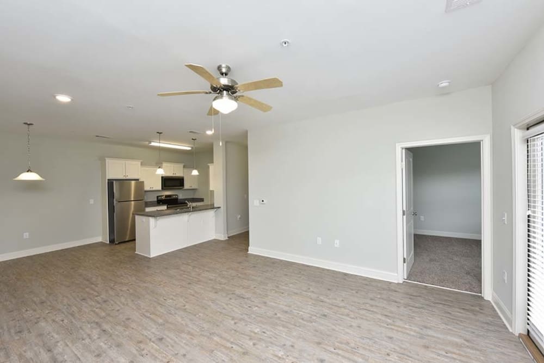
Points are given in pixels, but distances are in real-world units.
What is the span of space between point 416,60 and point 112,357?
3833mm

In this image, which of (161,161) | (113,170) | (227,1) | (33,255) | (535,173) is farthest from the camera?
(161,161)

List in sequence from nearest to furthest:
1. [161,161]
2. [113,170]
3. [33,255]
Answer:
[33,255] < [113,170] < [161,161]

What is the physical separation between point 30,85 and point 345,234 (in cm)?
456

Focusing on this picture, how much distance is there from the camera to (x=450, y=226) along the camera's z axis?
605 cm

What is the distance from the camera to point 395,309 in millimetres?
2697

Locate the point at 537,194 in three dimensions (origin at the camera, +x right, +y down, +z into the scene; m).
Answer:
(2.32, 0.11, 2.03)

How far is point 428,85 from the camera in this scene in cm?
275

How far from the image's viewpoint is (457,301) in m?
2.86

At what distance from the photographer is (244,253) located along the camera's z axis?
490 centimetres

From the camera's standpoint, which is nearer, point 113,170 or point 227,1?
point 227,1

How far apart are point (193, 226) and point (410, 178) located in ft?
15.6

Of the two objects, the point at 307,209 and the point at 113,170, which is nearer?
the point at 307,209

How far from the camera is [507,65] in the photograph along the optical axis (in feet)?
7.54

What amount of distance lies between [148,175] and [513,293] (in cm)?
774

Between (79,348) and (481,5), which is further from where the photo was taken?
(79,348)

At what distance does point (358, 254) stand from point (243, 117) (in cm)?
299

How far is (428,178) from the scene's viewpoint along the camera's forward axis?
247 inches

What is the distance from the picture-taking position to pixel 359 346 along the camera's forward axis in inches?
83.9

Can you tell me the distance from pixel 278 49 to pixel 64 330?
137 inches

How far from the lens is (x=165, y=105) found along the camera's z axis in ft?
11.0

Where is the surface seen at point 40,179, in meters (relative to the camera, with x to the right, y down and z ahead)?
(-4.75, -0.03, 4.75)

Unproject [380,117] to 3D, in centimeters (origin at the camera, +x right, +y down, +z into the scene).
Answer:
(165, -97, 352)
